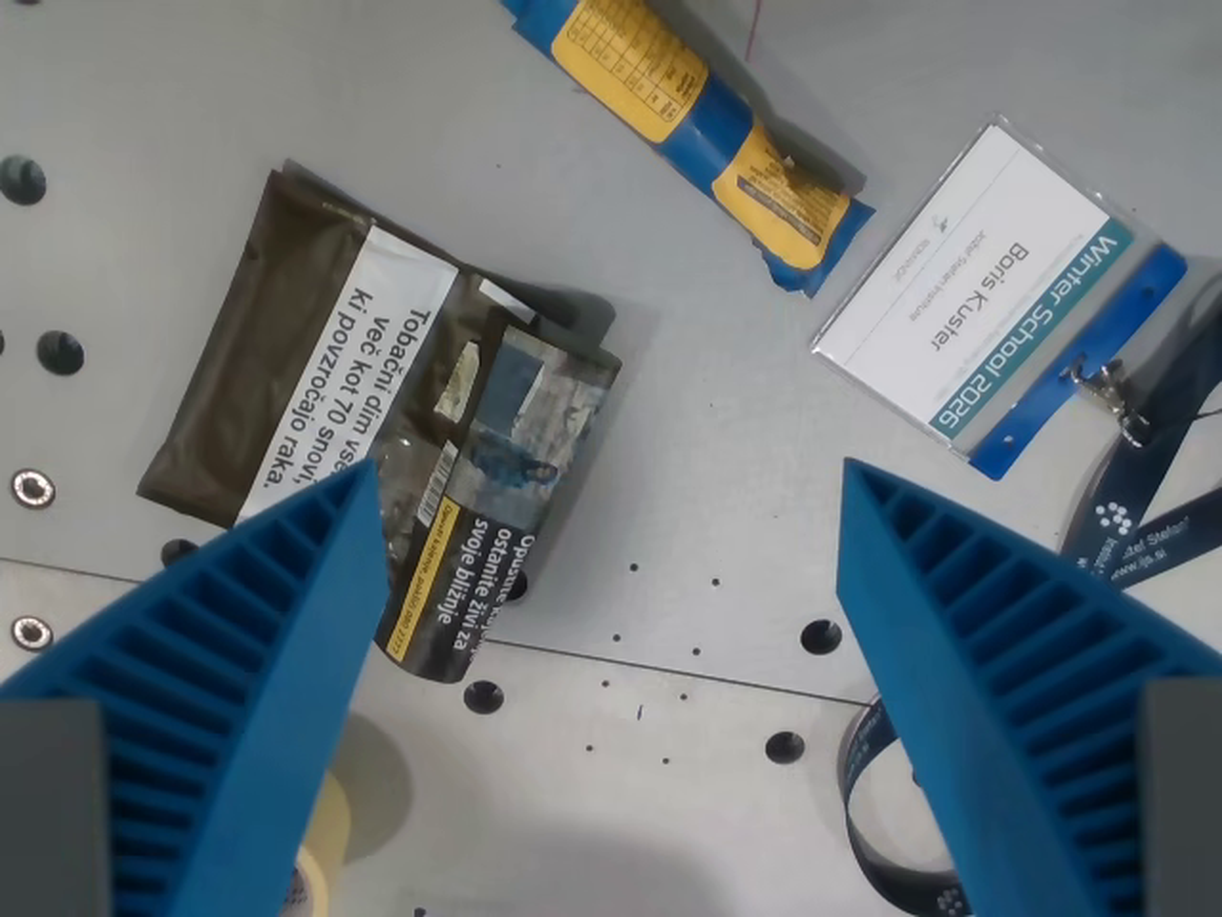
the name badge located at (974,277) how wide around 10.5 centimeters
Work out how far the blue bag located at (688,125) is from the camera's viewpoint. around 38.7 centimeters
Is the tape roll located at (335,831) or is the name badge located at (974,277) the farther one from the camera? the tape roll
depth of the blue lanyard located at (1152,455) around 46.1 centimeters
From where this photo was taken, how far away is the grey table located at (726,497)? around 48.1 centimeters
